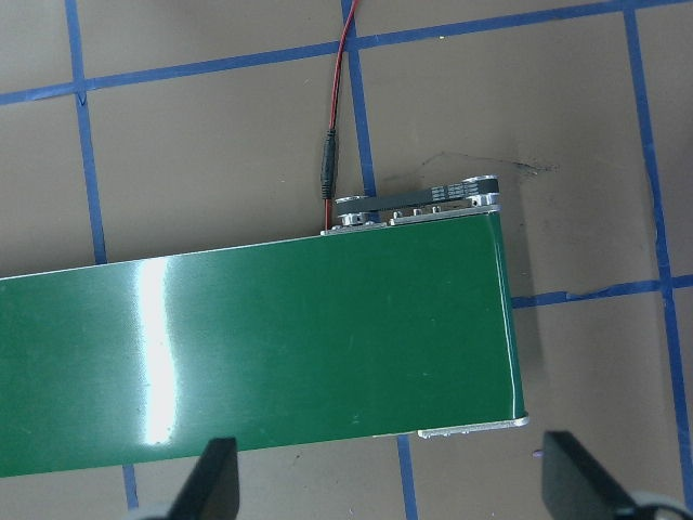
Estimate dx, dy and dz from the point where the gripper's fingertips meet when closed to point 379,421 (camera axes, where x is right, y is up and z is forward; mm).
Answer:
(9, -63, 213)

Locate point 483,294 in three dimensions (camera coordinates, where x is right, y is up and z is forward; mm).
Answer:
(96, -28, 369)

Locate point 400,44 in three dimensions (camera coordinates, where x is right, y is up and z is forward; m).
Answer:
(0.040, 0.182, 0.430)

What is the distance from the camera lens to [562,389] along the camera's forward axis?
1.411 feet

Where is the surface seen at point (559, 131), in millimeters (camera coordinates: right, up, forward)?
(176, 107, 426)

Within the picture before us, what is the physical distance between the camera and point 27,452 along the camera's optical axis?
15.01 inches

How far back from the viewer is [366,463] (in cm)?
43.6

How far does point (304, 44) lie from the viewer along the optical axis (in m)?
0.43

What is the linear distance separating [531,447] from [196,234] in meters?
0.34

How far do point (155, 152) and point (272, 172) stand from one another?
105 millimetres

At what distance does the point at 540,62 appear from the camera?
0.43 m

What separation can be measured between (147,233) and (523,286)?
331 mm

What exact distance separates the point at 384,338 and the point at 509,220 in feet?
0.51

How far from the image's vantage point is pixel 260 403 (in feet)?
1.24

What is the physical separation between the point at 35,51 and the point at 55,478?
382 mm

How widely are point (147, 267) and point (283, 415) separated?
152mm

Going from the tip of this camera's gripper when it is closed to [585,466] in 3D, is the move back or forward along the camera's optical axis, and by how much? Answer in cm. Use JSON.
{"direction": "back", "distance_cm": 3.7}

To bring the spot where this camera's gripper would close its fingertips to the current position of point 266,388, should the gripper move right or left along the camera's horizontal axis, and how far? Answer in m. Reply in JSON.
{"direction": "left", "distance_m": 0.076}

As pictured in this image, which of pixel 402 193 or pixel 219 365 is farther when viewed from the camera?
pixel 402 193

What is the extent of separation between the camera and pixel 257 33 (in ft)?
1.42

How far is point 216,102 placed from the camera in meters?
0.44

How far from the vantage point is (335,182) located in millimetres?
433

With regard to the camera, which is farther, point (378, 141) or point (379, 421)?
point (378, 141)

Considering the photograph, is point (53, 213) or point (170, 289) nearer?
point (170, 289)

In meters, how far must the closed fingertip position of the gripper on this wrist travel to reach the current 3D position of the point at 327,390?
0.22
